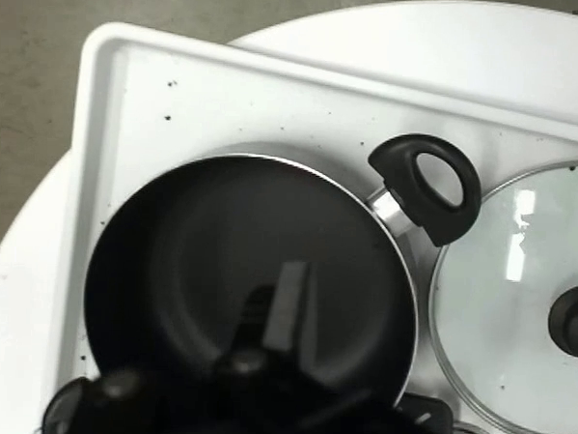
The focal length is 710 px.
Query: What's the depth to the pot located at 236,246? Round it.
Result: approx. 0.63 metres
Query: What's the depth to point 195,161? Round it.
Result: approx. 0.53 metres
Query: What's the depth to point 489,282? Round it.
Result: approx. 0.58 metres
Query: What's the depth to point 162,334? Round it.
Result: approx. 0.63 metres
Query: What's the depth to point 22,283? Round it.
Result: approx. 0.70 metres
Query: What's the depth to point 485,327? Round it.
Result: approx. 0.59 metres
